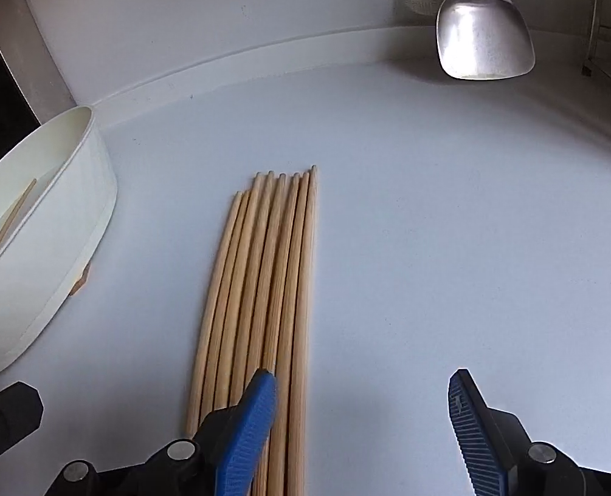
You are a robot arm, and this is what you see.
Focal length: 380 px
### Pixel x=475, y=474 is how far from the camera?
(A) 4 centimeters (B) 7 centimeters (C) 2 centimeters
B

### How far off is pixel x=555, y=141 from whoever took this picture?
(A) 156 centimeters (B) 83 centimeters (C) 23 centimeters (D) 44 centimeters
C

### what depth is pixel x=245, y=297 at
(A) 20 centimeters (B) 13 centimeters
A

